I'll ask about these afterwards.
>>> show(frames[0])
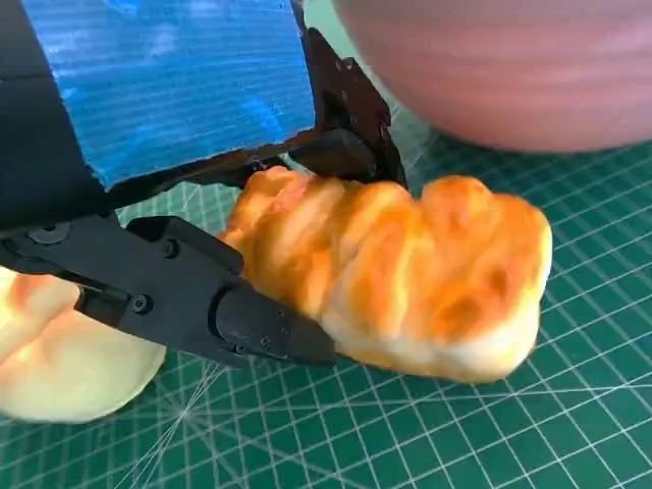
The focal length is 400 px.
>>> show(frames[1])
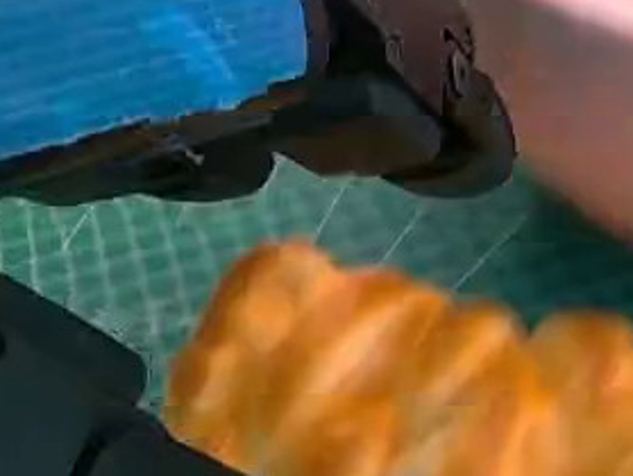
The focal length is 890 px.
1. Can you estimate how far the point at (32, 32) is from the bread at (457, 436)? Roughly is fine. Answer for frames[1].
approx. 0.13m
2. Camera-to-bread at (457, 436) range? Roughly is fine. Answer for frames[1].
approx. 0.17m
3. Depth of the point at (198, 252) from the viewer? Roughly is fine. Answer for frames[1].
approx. 0.26m
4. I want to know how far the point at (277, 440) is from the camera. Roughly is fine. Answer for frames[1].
approx. 0.18m
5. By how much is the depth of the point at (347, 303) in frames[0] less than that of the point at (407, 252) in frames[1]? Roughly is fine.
0.13m
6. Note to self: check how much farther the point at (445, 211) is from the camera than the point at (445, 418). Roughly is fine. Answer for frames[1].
approx. 0.09m
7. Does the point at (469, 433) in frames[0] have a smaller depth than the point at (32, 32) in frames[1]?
nope
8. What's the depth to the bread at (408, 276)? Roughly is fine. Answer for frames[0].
approx. 0.12m
